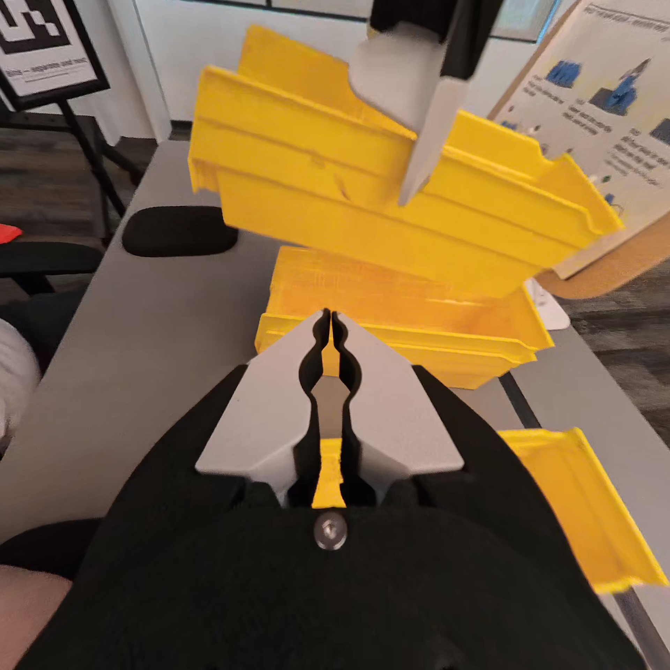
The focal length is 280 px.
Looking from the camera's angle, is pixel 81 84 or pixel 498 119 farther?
pixel 81 84

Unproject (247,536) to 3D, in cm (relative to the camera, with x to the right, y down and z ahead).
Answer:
(-1.5, 3.5, 4.9)

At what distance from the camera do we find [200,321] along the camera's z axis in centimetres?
40.2

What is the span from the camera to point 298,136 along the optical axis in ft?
0.530

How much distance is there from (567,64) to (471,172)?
1.126ft

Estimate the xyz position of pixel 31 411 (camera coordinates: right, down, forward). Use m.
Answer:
(-0.335, 0.085, 0.310)

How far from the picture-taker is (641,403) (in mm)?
1238

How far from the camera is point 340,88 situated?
216 mm

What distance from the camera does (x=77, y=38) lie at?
684 millimetres

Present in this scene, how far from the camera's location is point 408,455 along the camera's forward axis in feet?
0.219

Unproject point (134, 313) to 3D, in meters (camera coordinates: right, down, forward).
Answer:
(-0.284, -0.030, 0.398)

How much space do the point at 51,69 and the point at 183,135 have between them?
2111 mm

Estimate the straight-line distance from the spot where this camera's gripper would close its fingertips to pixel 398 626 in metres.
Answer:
0.126

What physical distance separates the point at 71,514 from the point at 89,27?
2.902 meters

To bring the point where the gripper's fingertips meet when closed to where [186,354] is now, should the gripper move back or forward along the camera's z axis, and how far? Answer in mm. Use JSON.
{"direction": "forward", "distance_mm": 216}

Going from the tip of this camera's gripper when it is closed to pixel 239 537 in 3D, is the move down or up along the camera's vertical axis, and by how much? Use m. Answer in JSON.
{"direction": "down", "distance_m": 0.049}

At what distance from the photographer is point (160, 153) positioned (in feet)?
2.217

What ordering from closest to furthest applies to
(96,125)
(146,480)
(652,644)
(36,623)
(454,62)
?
(146,480) < (454,62) < (36,623) < (652,644) < (96,125)

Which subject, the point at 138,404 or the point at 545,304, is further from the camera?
the point at 545,304

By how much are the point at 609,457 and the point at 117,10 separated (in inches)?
118.45

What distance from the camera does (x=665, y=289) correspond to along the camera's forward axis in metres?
1.759

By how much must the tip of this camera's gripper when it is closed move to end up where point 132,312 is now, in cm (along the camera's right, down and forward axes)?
(-28.7, -1.9, 24.6)

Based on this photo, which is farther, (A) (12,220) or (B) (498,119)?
(A) (12,220)

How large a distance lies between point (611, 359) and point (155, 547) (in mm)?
1913

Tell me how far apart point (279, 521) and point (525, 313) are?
340mm

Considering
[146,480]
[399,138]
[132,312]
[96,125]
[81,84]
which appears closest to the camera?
[146,480]

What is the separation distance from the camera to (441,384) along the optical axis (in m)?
0.087
